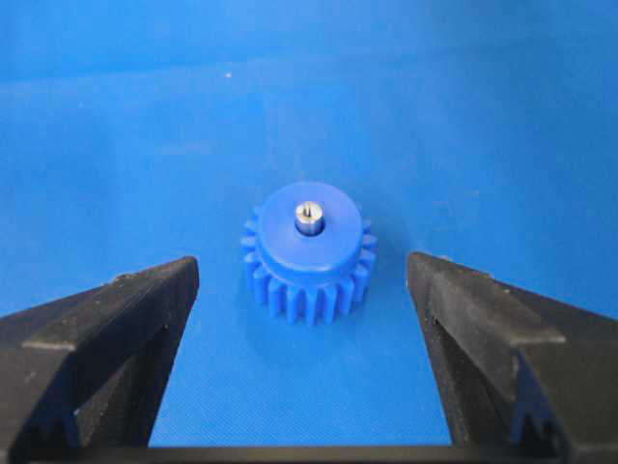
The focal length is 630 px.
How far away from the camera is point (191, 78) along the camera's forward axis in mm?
391

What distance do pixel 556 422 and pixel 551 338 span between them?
0.63 inches

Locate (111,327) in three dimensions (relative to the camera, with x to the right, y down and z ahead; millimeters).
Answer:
(-32, 14, 104)

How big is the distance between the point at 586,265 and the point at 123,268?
0.241 meters

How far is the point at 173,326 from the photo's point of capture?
138 mm

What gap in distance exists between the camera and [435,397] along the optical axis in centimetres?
29.0

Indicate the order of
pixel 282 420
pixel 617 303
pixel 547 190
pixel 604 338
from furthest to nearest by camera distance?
pixel 547 190 → pixel 617 303 → pixel 282 420 → pixel 604 338

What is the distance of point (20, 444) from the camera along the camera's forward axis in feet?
0.256

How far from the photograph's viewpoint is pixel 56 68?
39.2cm

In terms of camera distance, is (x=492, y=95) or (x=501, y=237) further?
(x=492, y=95)

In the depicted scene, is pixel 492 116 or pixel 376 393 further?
pixel 492 116

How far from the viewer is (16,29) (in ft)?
1.342

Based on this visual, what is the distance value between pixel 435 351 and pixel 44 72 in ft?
1.128

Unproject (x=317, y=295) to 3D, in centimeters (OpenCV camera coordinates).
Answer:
(0.5, 2.5, 28.5)

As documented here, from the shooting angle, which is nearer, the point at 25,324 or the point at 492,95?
the point at 25,324

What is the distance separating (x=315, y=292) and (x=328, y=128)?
127 millimetres

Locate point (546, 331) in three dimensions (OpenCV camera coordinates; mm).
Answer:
(37, 14, 95)

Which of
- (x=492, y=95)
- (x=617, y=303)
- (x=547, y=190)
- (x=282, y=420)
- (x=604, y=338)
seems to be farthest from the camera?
(x=492, y=95)

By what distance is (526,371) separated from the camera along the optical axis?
88mm

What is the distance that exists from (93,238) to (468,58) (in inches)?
10.17

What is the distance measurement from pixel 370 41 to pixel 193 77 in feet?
0.387

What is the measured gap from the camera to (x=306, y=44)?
409mm

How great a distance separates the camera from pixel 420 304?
14.4 centimetres
